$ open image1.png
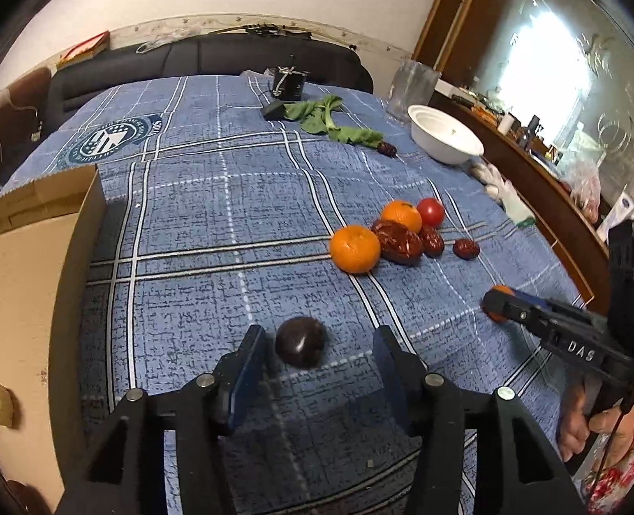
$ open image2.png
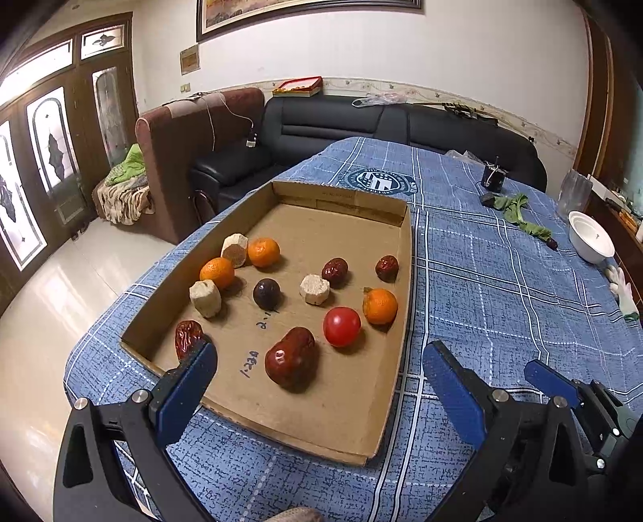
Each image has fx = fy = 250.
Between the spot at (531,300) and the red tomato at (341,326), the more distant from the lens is the spot at (531,300).
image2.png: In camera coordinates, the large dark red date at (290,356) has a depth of 6.3 in.
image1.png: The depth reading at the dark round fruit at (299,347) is 4.5 in.
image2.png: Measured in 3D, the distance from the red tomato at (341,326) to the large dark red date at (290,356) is 1.8 in.
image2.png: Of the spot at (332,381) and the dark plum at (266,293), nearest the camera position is the spot at (332,381).
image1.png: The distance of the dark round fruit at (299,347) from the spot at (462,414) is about 3.1 in.
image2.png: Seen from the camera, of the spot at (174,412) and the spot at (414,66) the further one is the spot at (414,66).
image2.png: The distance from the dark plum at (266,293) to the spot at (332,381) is 3.7 in.
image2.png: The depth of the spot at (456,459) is 4.7 in.
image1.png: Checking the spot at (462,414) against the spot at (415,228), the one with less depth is the spot at (462,414).
